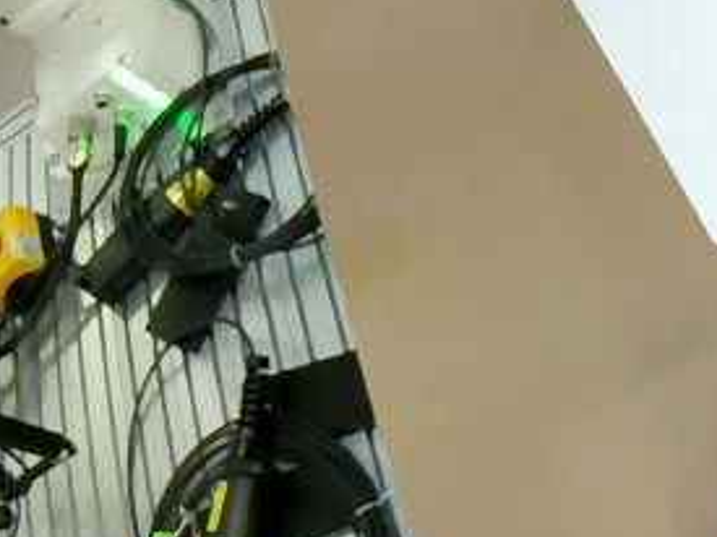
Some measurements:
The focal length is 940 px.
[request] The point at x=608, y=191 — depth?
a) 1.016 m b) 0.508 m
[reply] b) 0.508 m
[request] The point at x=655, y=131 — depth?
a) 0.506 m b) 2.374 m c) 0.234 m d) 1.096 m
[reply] a) 0.506 m
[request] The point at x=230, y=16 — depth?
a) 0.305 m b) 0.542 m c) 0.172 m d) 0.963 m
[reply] d) 0.963 m
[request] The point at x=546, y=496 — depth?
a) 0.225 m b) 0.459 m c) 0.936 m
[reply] b) 0.459 m
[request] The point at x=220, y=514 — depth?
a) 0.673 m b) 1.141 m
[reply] a) 0.673 m
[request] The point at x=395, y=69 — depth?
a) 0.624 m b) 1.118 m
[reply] a) 0.624 m
